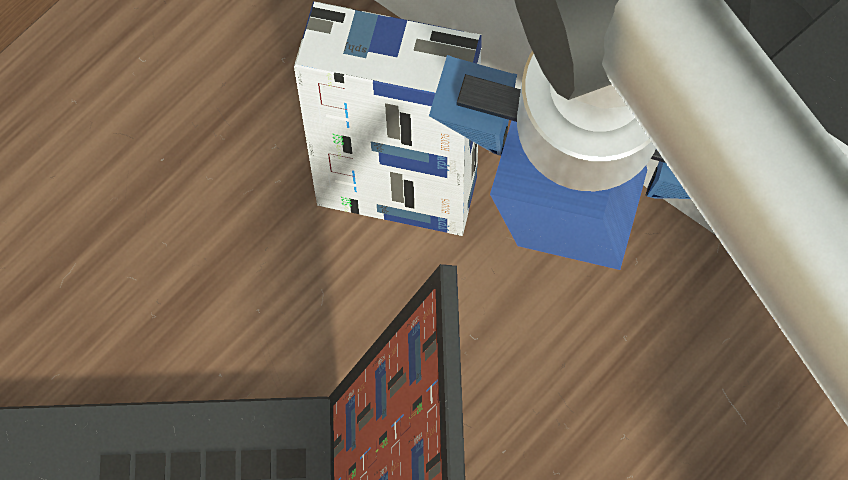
Input: Determine the distance from the box near (384, 118) to point (315, 232). (Unit: cm) Answer in a sentence.
Output: The distance is about 14.0 centimeters.
Input: need distance point (520, 59) to point (118, 377)
(Unit: cm) Answer in a sentence.
Output: I get 28.8 centimeters.
Input: Estimate how far from the lens the box near (384, 118) is. (Unit: cm) Answer in a sentence.
Output: Its depth is about 92.4 centimeters.
Input: Is point (408, 7) less than 70 centimeters away from where the picture was taken? Return a boolean.
Output: False
